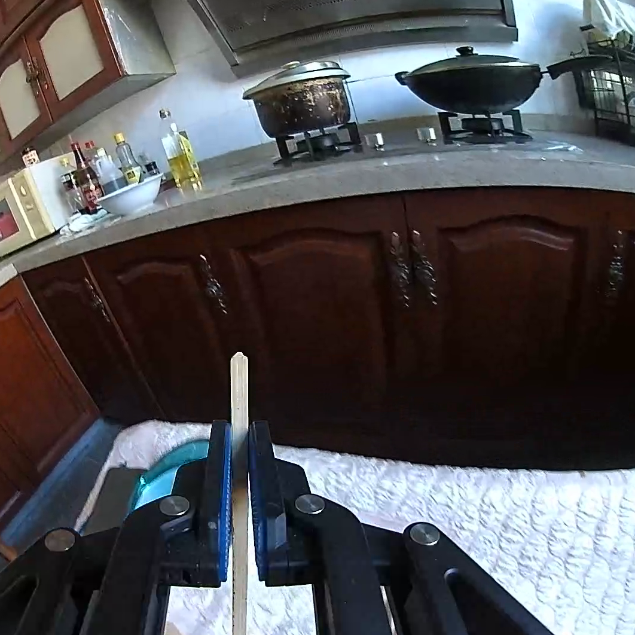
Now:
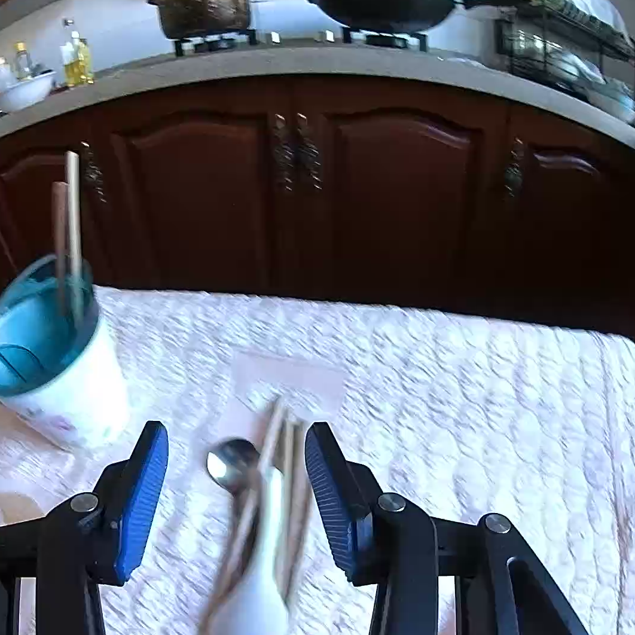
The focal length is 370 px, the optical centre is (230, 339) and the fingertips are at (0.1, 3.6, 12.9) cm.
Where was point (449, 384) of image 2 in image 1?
[539, 542]
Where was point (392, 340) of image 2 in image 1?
[496, 507]
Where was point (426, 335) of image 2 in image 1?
[525, 500]
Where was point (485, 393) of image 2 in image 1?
[567, 548]
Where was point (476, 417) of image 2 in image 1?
[556, 568]
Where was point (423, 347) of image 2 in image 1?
[521, 512]
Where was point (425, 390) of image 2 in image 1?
[517, 549]
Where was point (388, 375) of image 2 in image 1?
[489, 538]
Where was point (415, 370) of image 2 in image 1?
[511, 532]
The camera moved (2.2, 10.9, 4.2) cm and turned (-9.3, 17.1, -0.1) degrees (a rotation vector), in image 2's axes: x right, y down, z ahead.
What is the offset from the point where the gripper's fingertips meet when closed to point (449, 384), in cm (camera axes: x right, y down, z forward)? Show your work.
Match in image 1: (539, 542)
Lens distortion: too large to triangulate
Depth by eye ≈ 27.4 cm
Right of the camera ≈ 18.7 cm
Down from the camera ≈ 3.8 cm
From the fingertips = (right, down, depth) - fingertips = (18.7, 3.8, 27.4) - (0.1, 3.6, 12.9) = (18.6, 0.2, 14.5) cm
Between the fingers? no
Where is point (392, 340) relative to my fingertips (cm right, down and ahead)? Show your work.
Match in image 1: (496, 507)
Lens distortion: too large to triangulate
Depth by eye ≈ 29.6 cm
Right of the camera ≈ 13.9 cm
Down from the camera ≈ 0.1 cm
From the fingertips = (right, down, depth) - fingertips = (13.9, 0.1, 29.6) - (0.1, 3.6, 12.9) = (13.8, -3.5, 16.7) cm
Between the fingers? no
